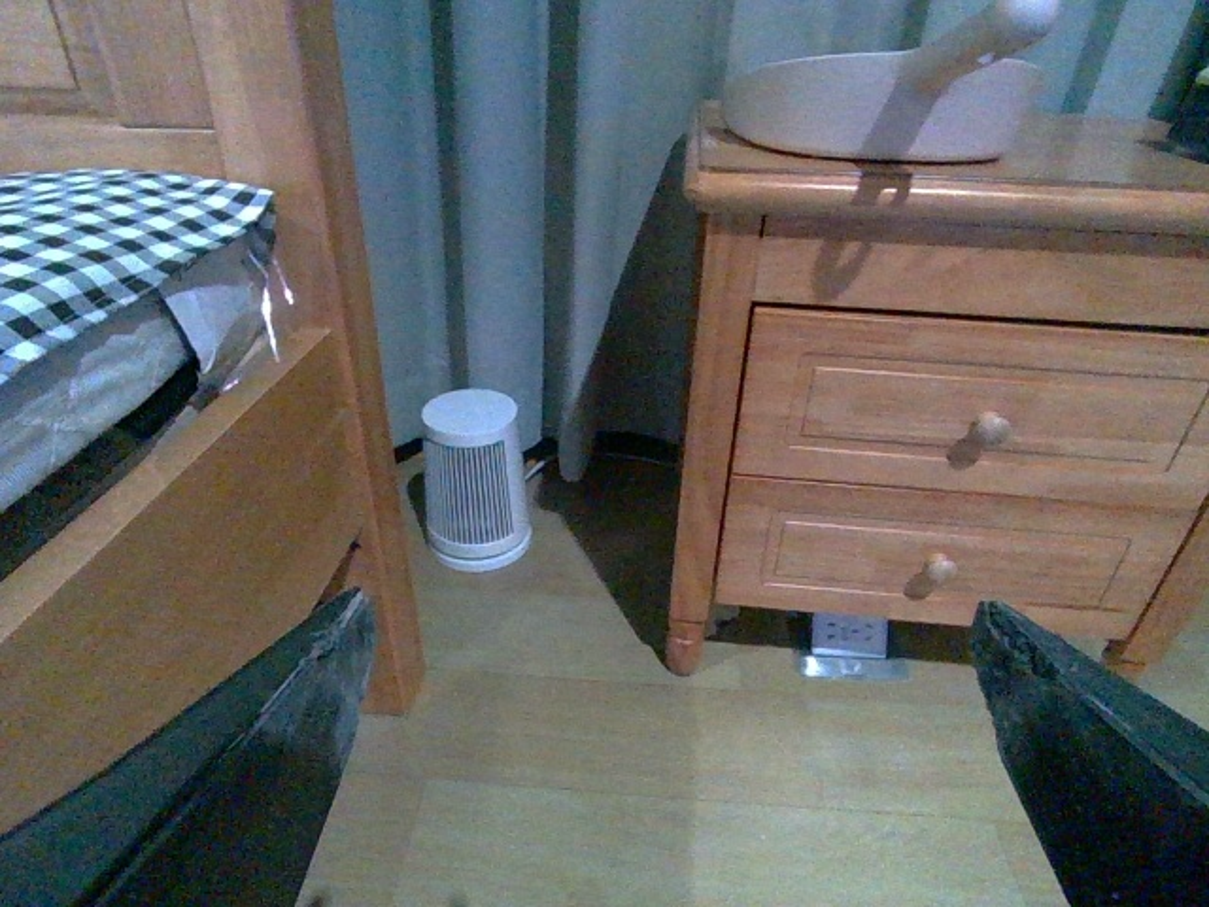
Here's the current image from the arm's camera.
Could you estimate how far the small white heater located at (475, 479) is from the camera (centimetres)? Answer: 84.6 centimetres
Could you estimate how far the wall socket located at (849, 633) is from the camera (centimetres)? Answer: 80.5 centimetres
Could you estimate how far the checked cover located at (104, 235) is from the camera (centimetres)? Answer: 34.6 centimetres
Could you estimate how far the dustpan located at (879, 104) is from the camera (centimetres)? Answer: 50.3 centimetres
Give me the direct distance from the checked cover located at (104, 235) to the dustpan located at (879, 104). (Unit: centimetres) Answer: 46.5 centimetres
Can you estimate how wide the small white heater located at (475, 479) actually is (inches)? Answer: 4.4 inches
